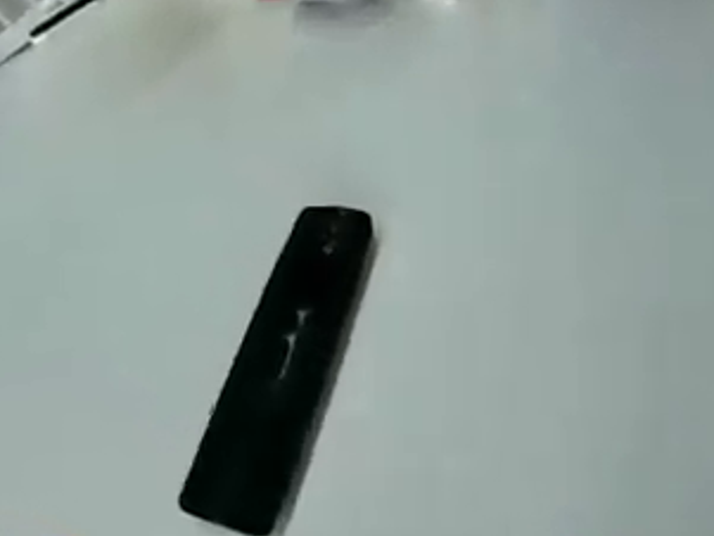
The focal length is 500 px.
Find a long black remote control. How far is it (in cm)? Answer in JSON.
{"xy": [278, 368], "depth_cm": 19.8}
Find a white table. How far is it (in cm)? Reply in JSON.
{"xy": [598, 243], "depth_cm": 21.2}
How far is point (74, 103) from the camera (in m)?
0.398
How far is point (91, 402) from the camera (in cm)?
21.8
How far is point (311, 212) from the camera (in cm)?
23.9
